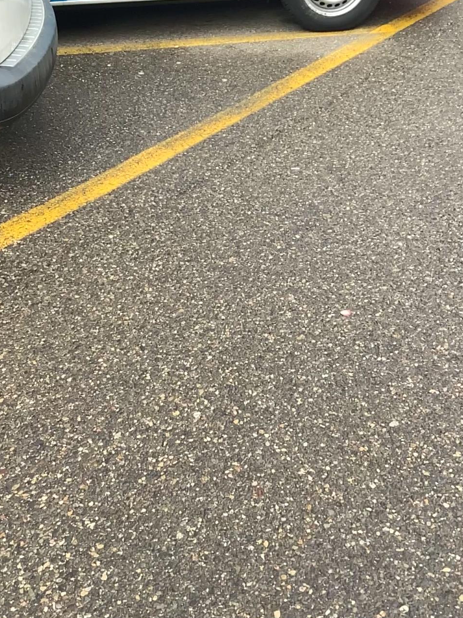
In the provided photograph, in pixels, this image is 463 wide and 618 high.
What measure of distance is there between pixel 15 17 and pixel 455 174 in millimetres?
1892

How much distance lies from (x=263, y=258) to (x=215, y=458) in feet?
3.20

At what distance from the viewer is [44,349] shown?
2.35 meters

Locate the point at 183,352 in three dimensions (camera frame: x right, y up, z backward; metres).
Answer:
(-0.14, -0.13, -2.32)

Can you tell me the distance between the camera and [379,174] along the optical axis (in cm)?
328

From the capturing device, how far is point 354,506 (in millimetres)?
1832

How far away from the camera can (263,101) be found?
3991 millimetres

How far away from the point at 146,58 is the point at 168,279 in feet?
7.89

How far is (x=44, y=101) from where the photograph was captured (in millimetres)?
4001

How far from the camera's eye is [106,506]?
1.85 meters

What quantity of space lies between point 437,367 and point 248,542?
818mm

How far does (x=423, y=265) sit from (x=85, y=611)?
164 centimetres

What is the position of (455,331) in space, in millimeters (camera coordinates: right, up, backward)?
(690, -67, -2373)

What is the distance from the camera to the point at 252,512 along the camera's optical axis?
1.82 metres

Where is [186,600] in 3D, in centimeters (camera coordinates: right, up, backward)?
(-9, -61, -164)

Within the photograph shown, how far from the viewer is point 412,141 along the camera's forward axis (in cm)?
356

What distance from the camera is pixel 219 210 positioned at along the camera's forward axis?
3.05 metres

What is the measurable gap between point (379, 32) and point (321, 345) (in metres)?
3.26
